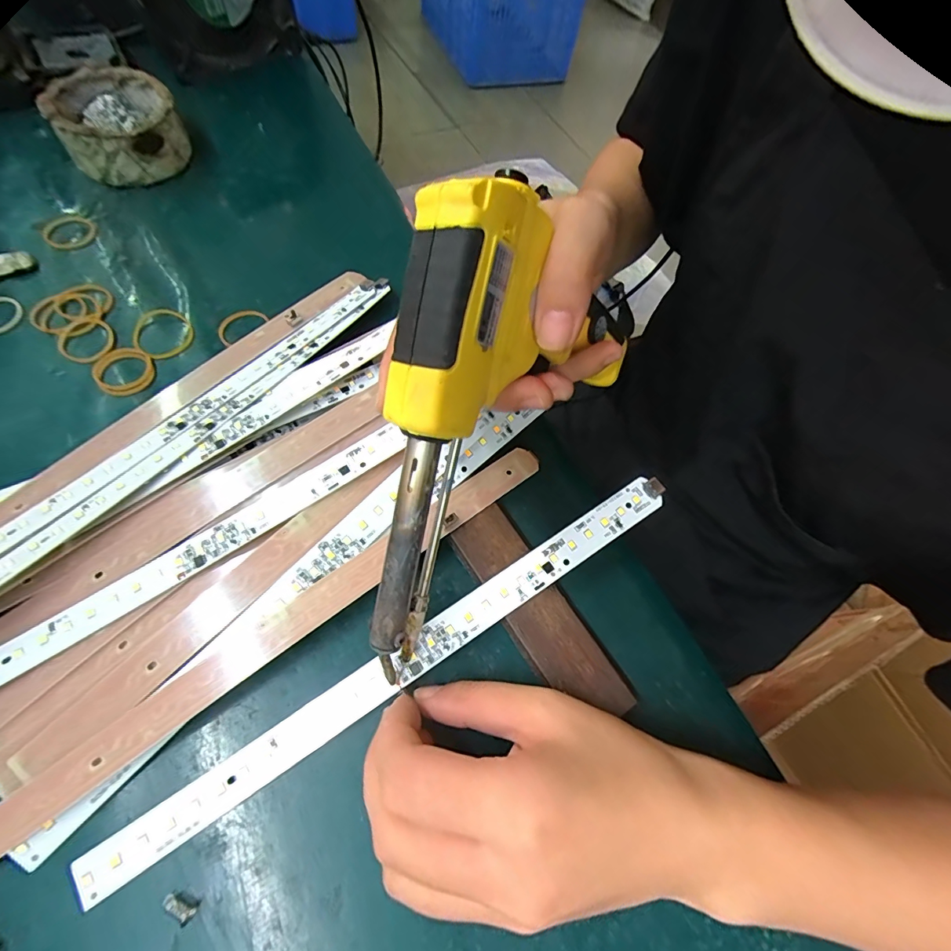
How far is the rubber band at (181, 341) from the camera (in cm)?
28.3
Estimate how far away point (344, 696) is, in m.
0.20
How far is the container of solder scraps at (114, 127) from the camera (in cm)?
33.5
